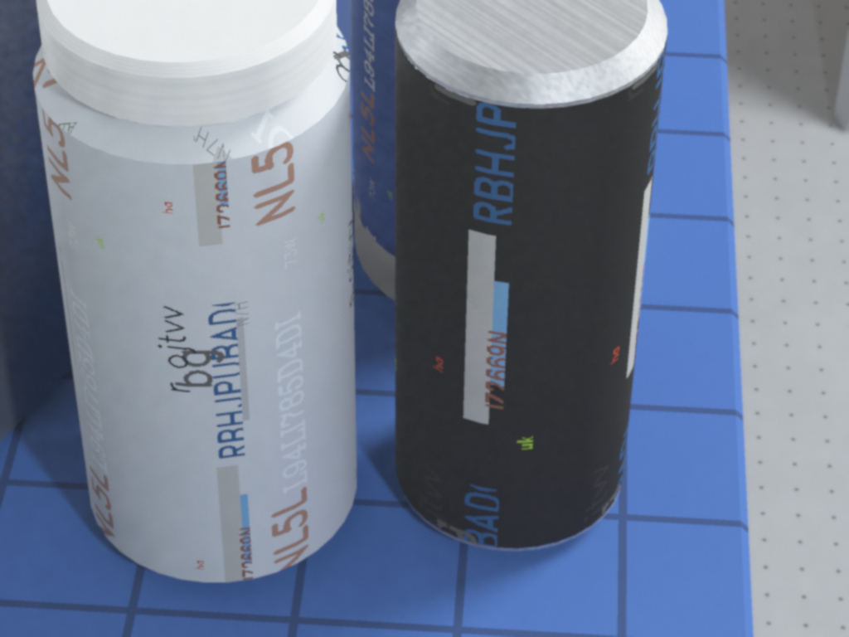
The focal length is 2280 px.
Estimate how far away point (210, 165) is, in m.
0.422
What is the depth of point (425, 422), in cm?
49.6
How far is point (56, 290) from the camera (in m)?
0.537
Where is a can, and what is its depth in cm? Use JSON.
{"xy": [520, 257], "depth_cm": 45.2}
